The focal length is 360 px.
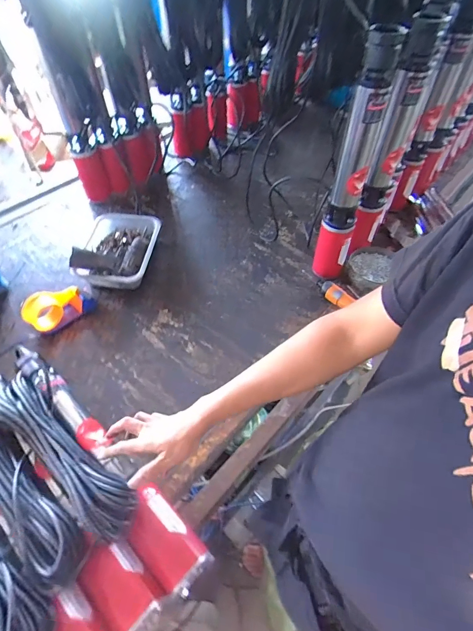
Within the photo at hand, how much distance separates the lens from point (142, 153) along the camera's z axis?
1214 millimetres

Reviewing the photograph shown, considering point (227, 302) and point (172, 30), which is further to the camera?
point (172, 30)

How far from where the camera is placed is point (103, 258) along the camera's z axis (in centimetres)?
90.9

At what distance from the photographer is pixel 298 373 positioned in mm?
497

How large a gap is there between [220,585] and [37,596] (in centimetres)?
97.6

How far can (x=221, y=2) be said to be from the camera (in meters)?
1.025

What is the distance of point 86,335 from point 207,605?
102.5 centimetres

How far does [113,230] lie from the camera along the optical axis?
107.9 centimetres

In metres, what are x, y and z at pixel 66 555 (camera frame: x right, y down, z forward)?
(-0.236, 0.333, 0.497)

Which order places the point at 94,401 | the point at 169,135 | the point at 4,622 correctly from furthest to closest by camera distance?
the point at 169,135
the point at 94,401
the point at 4,622

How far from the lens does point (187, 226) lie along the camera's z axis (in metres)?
1.108

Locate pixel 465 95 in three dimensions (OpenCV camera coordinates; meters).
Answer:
(0.671, -0.646, 1.050)

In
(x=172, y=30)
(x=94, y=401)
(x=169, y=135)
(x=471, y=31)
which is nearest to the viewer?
(x=94, y=401)

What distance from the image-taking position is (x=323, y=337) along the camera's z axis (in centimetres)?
47.7

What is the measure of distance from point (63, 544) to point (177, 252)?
2.351 ft

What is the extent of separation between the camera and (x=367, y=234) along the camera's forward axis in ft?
3.247

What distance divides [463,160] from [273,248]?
1.064 meters

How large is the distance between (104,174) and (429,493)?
1180 mm

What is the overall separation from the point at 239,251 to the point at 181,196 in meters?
0.362

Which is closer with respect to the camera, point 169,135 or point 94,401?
point 94,401

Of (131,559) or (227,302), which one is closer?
(131,559)

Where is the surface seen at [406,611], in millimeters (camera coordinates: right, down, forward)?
(129, 224, 272)

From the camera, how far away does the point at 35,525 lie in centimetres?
51.4
